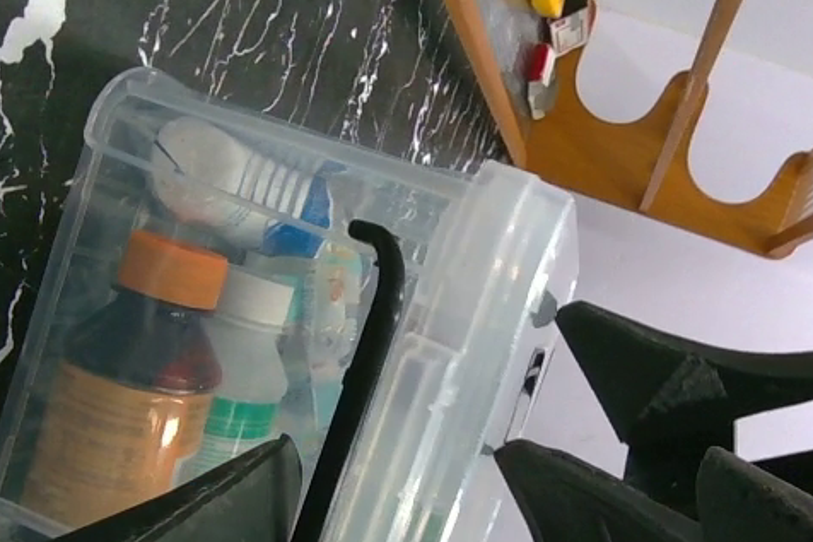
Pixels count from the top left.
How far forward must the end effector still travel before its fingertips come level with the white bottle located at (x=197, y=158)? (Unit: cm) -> Estimated 7.8 centimetres.
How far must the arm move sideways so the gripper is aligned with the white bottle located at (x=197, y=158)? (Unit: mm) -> My estimate is 82 millimetres left.
